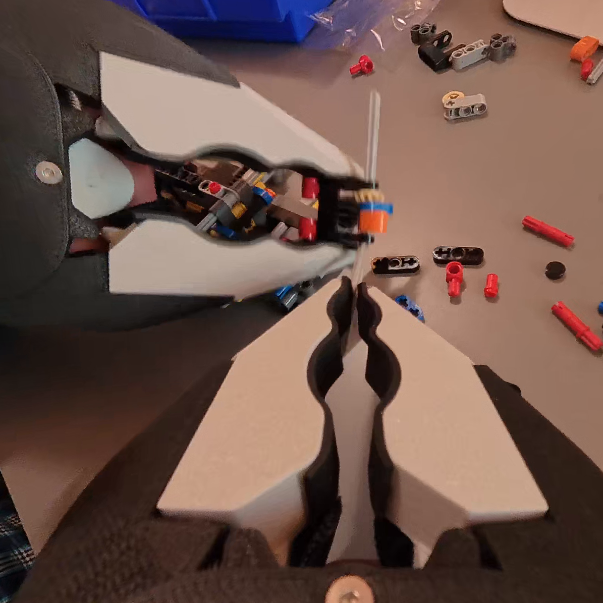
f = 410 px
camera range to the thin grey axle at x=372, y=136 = 16.2 centimeters
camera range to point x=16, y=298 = 13.3 centimeters
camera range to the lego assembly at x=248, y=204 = 21.7 centimeters
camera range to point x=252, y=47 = 34.4 centimeters
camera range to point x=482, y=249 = 18.4 centimeters
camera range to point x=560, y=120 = 20.6 centimeters
